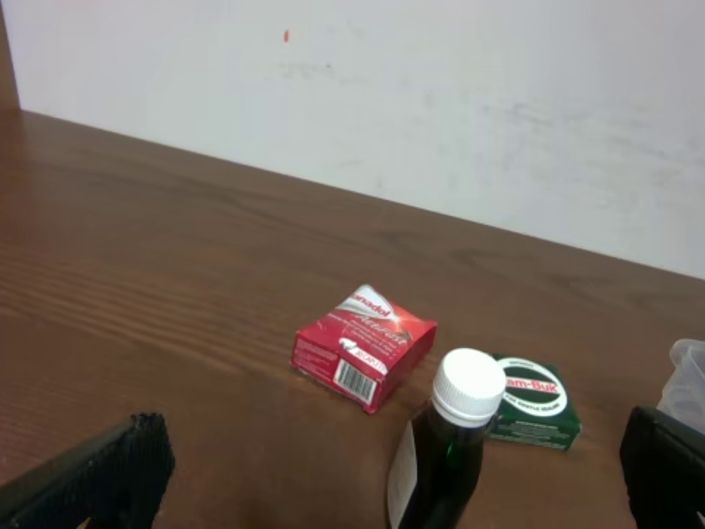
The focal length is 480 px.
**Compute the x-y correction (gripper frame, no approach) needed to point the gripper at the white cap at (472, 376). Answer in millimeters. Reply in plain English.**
In the end effector's frame, pointing the fingers straight at the white cap at (472, 376) calls for a shift of 37 mm to the right and 60 mm down.

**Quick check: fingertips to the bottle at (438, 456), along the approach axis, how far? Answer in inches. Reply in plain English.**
In the gripper's forward direction, the gap from the tips to the bottle at (438, 456) measures 3.3 in.

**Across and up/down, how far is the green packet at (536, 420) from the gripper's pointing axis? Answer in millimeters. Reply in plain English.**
Aligning the claw with the green packet at (536, 420) in the tool frame takes 100 mm to the right and 159 mm down.

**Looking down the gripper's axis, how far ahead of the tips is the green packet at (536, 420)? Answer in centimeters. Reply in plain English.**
For the fingertips to be even with the green packet at (536, 420), the arm must advance 16.7 cm.

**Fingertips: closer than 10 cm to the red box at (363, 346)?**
No

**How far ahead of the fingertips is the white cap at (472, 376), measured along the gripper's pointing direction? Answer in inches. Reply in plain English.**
For the fingertips to be even with the white cap at (472, 376), the arm must advance 3.6 in.

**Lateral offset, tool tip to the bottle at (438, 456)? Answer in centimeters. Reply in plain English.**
The side-to-side move that centers the gripper on the bottle at (438, 456) is 2.4 cm to the right.

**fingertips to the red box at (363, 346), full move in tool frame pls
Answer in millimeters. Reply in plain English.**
Measured from the fingertips in the tool frame, the red box at (363, 346) lies 15 mm to the left, 116 mm down and 192 mm forward.

